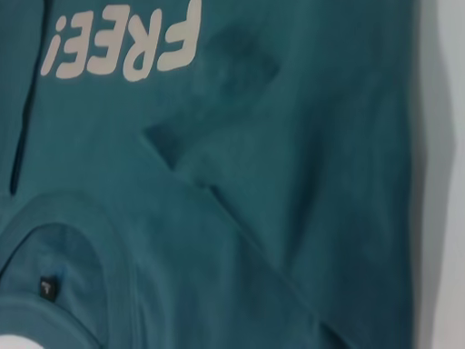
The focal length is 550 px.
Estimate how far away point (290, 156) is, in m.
0.248
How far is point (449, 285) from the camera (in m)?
0.212
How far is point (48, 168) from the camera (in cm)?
41.2
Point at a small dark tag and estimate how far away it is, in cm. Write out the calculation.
Pixel: (48, 284)
Edge pixels: (47, 299), (49, 278)
Size in pixels = √((49 - 47)² + (299 - 278)²) = 21 px
Physical size ≈ 1.4 cm
Depth = focal length · physical size / size in pixels = 550 · 1.4 / 21 = 36.7 cm
